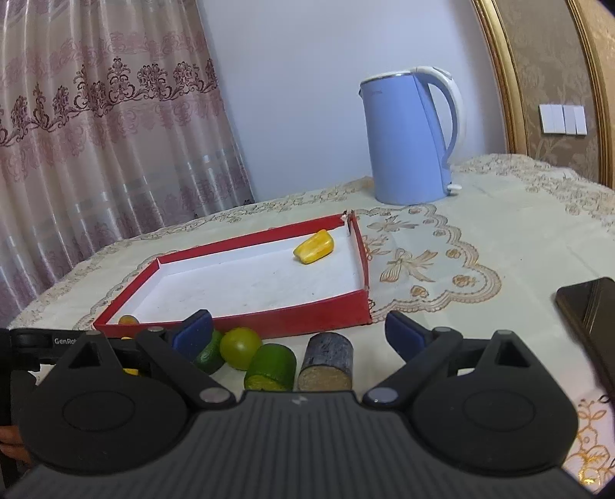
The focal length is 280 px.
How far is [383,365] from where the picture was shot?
186mm

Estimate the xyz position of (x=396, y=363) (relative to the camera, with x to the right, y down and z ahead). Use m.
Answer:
(0.070, 0.086, 0.183)

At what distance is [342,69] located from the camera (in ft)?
3.434

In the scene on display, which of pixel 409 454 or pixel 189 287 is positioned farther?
pixel 189 287

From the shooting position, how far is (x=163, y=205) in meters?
1.133

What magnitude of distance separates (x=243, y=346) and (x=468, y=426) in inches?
7.49

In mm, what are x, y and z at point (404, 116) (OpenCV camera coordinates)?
(173, -207, 416)

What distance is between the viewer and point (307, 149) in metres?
1.290

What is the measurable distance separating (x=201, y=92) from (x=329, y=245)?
1.314 m

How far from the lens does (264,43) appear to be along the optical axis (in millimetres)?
1116

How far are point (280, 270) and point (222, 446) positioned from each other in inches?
12.52

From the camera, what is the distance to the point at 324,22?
0.962 metres

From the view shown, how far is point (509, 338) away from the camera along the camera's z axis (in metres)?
0.070

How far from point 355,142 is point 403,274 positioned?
102.4cm

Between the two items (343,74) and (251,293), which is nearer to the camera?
(251,293)

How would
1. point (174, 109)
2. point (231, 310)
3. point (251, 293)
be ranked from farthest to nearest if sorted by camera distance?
point (174, 109), point (251, 293), point (231, 310)

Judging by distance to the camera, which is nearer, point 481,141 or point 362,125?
point 481,141

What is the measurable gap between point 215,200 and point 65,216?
0.751m

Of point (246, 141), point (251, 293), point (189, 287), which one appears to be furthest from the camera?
point (246, 141)

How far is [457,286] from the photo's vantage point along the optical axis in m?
0.238

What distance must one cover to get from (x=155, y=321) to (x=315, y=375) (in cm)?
24.1

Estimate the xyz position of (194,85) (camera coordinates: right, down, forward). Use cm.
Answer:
(-52.5, -79.6, 121.9)

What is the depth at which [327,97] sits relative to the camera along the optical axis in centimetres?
113.5
